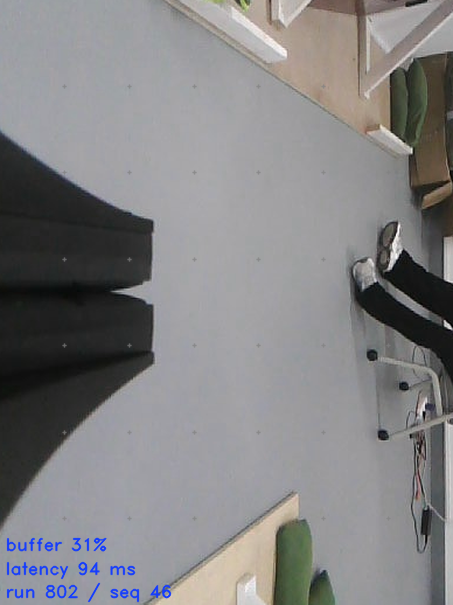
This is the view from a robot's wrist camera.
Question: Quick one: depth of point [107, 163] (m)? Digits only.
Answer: 1.38

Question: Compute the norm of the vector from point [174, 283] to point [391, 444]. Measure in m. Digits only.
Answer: 2.30

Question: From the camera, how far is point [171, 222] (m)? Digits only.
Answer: 1.59

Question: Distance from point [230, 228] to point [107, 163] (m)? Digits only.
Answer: 0.56

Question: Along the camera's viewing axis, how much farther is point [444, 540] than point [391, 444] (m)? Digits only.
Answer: 0.81

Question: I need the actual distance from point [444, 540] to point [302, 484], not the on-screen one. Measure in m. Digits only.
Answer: 2.50

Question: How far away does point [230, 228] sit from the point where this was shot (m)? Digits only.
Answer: 1.85

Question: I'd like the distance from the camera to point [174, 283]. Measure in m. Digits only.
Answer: 1.60

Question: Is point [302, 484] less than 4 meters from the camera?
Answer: Yep

